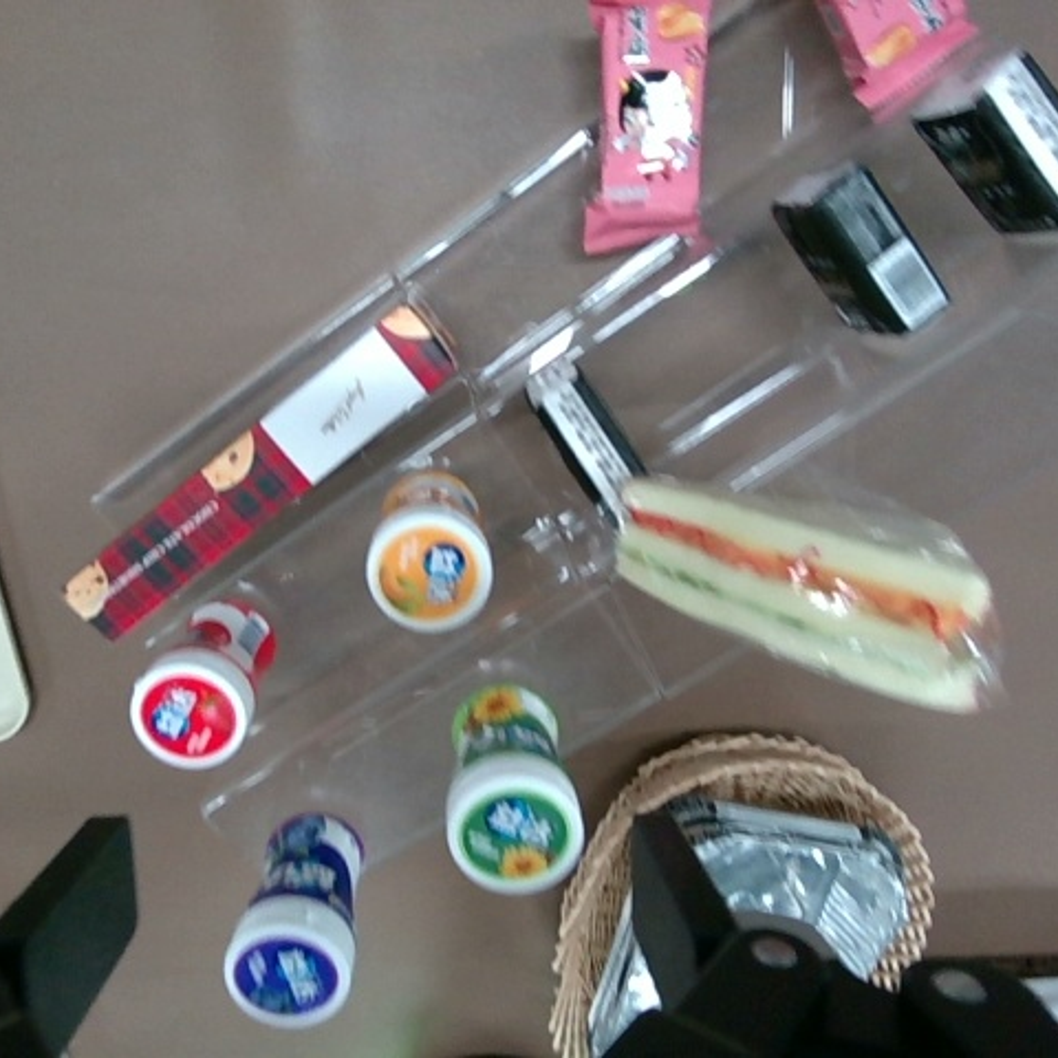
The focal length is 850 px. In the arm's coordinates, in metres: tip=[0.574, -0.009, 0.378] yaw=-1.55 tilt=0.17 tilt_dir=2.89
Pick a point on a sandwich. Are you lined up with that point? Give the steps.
Sandwich: pixel (878, 605)
Going straight down, the gripper lands at: (446, 502)
Gap right in the image ~ 0.158 m
Gap up in the image ~ -0.021 m
Image right, in the arm's axes = (cos(yaw), sin(yaw)) = (cos(-1.55), sin(-1.55)) = (0.021, -1.000)
Image up, in the arm's axes = (-sin(yaw), cos(yaw)) = (1.000, 0.021)
Move = gap right * image right + gap up * image up = 0.158 * (0.021, -1.000) + (-0.021) * (1.000, 0.021) = (-0.018, -0.158) m
Target = tip + move = (0.574, -0.009) + (-0.018, -0.158) = (0.556, -0.167) m
Distance to move = sqrt((-0.018)**2 + (-0.158)**2) = 0.159 m
Lined up (within 0.02 m)? 0.159 >= 0.02, so no
